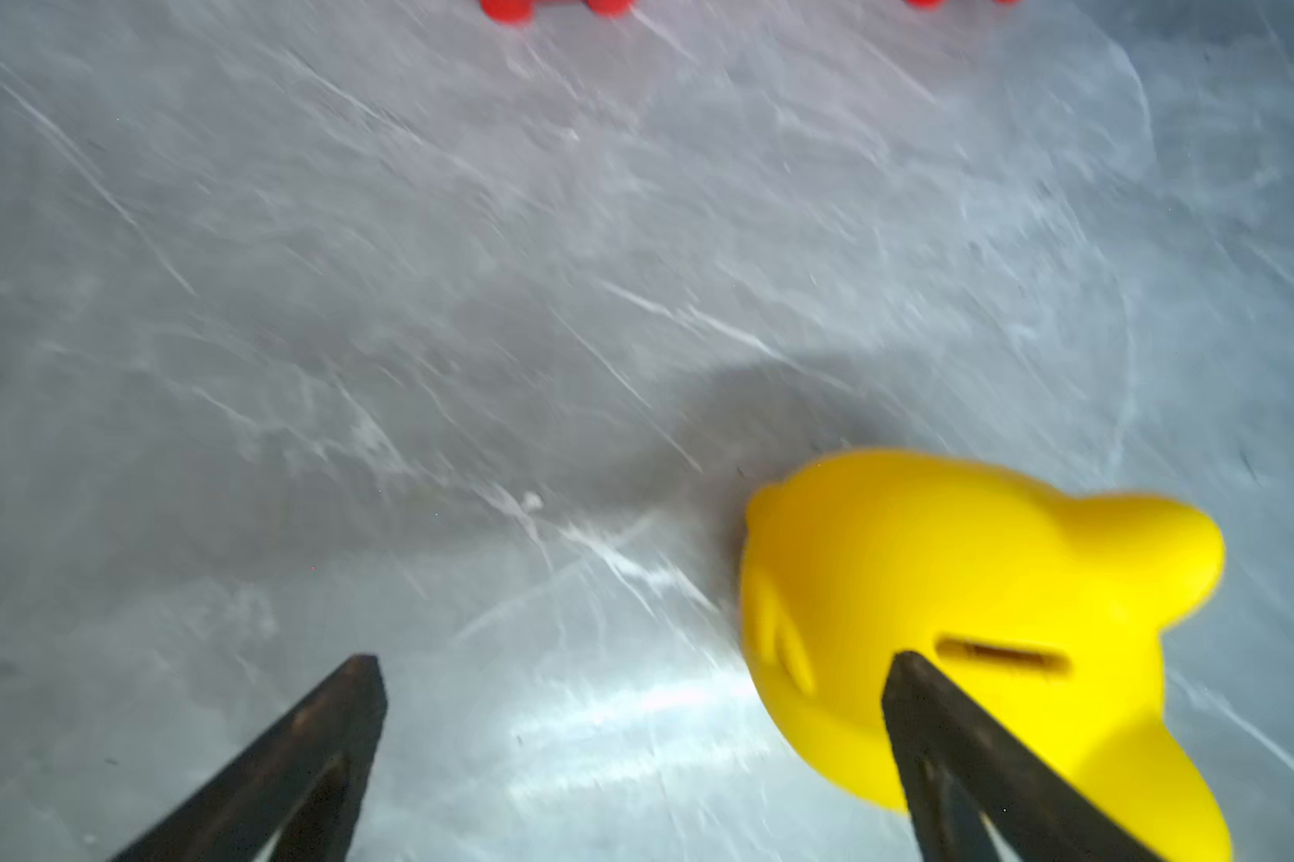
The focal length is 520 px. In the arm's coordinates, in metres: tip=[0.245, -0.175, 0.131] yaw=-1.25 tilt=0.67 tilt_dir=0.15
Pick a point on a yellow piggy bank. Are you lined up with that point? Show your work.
Yellow piggy bank: at (906, 551)
Spot straight below the gripper: (599, 579)
Offset right in the image ≈ 0.074 m
Offset up in the image ≈ 0.017 m
Image right, in the arm's axes = (cos(yaw), sin(yaw)) = (cos(-1.25), sin(-1.25)) = (0.315, -0.949)
Image up, in the arm's axes = (-sin(yaw), cos(yaw)) = (0.949, 0.315)
Move = offset right * image right + offset up * image up = 0.074 * (0.315, -0.949) + 0.017 * (0.949, 0.315) = (0.039, -0.065) m
Goal = tip + move = (0.245, -0.175) + (0.039, -0.065) = (0.284, -0.240) m
Length of the move = sqrt(0.039^2 + (-0.065)^2) = 0.076 m
Lined up (within 0.02 m)? 0.076 >= 0.02, so no
